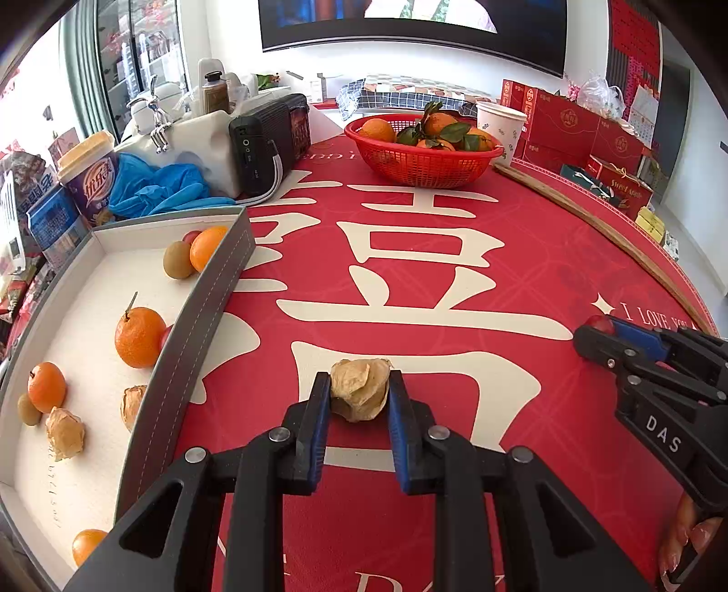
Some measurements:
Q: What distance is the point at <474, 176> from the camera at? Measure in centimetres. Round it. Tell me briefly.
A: In camera coordinates, the point at <474, 176> has a depth of 24 centimetres.
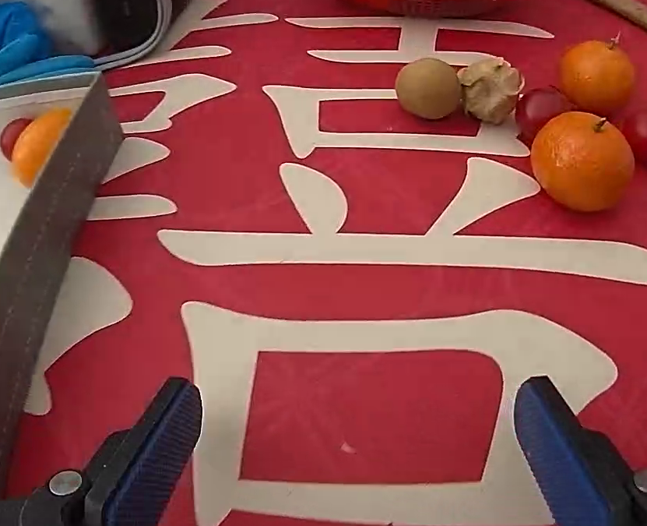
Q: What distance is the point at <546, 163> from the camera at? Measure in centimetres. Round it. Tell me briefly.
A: In camera coordinates, the point at <546, 163> has a depth of 15 centimetres.
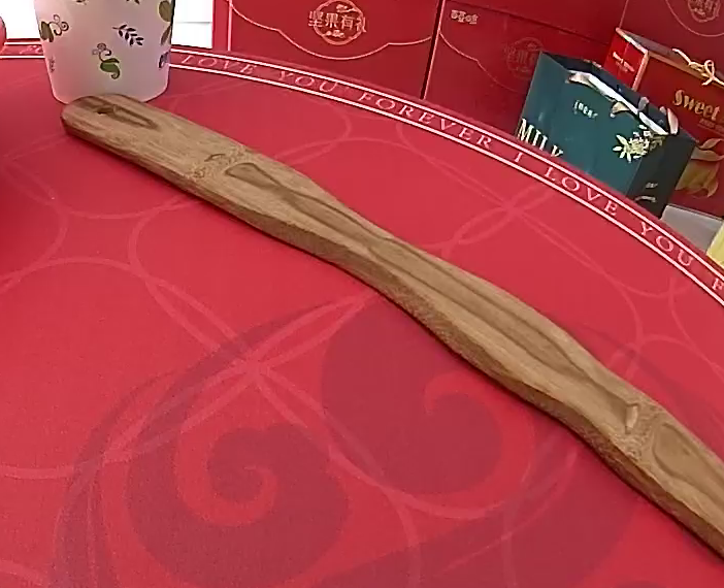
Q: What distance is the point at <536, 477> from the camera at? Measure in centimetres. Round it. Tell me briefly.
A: In camera coordinates, the point at <536, 477> has a depth of 15 centimetres.
